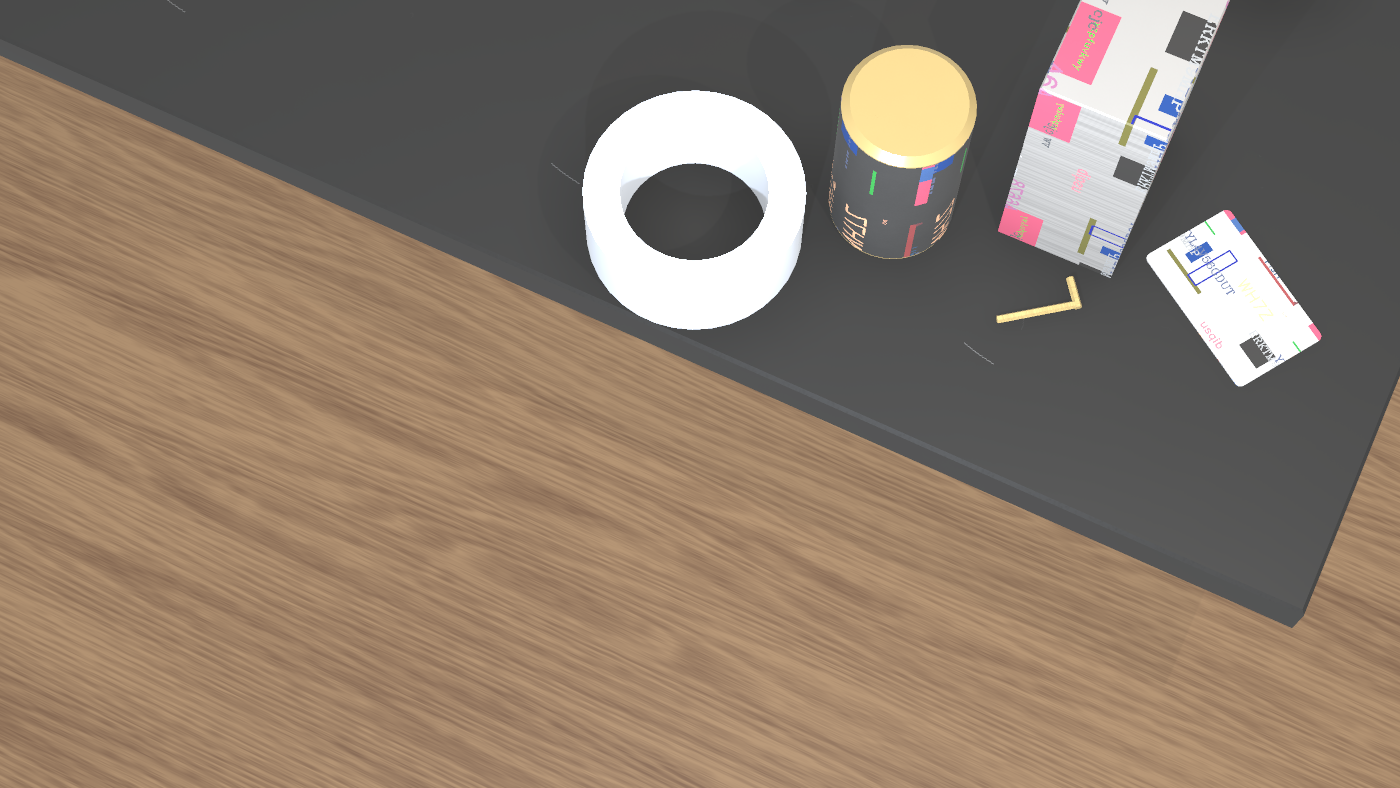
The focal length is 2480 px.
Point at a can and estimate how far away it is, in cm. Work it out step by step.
Pixel: (900, 150)
Edge pixels: (836, 136), (963, 167)
Size in pixels = √((963 - 836)² + (167 - 136)²) = 131 px
Physical size ≈ 6.4 cm
Depth = focal length · physical size / size in pixels = 2480 · 6.4 / 131 = 121.2 cm
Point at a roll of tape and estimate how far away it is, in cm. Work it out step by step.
Pixel: (689, 141)
Edge pixels: (687, 91), (703, 328)
Size in pixels = √((703 - 687)² + (328 - 91)²) = 238 px
Physical size ≈ 12.3 cm
Depth = focal length · physical size / size in pixels = 2480 · 12.3 / 238 = 128.2 cm
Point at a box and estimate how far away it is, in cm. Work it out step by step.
Pixel: (1106, 124)
Edge pixels: (1041, 85), (1170, 139)
Size in pixels = √((1170 - 1041)² + (139 - 85)²) = 140 px
Physical size ≈ 6.4 cm
Depth = focal length · physical size / size in pixels = 2480 · 6.4 / 140 = 113.4 cm
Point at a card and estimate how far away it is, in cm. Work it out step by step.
Pixel: (1233, 298)
Edge pixels: (1187, 232), (1280, 362)
Size in pixels = √((1280 - 1187)² + (362 - 232)²) = 160 px
Physical size ≈ 8.5 cm
Depth = focal length · physical size / size in pixels = 2480 · 8.5 / 160 = 131.8 cm
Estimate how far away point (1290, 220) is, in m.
1.312
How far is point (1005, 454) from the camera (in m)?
1.268
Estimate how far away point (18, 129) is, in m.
2.123
